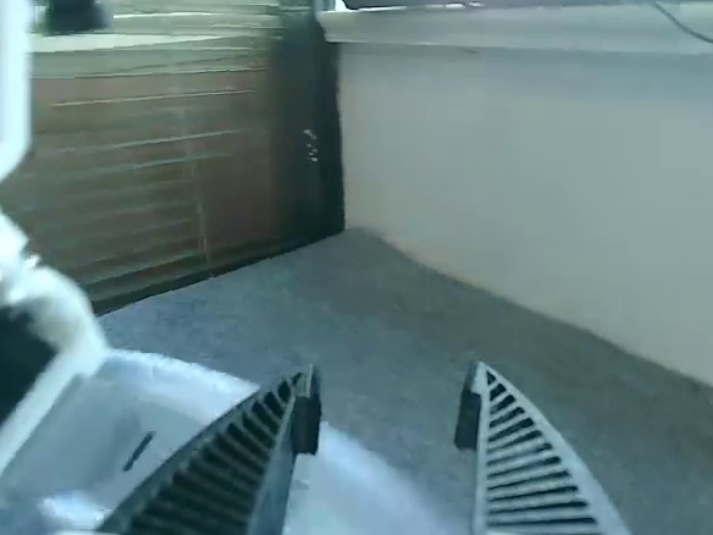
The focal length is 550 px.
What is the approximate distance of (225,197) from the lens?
0.67 meters

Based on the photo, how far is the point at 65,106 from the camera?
0.55m

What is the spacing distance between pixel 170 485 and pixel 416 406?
13.26 inches

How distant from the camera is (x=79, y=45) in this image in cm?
54.2

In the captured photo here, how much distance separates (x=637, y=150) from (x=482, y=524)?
381 millimetres

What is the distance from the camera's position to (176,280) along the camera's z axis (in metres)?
0.67

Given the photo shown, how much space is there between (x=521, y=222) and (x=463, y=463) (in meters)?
0.23

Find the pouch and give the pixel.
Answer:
(165,422)

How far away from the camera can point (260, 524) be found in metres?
0.09

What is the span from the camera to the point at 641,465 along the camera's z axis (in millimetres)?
346

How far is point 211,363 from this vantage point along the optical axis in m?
0.47

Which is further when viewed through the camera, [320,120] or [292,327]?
[320,120]

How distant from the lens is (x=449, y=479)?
346mm

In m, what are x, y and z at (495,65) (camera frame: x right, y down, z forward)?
(0.115, -0.168, 0.460)

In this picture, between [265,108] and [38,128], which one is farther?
[265,108]

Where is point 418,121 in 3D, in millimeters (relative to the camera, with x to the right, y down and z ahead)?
(61, -145, 548)

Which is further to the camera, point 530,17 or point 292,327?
point 292,327

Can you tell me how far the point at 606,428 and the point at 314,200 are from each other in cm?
46.4
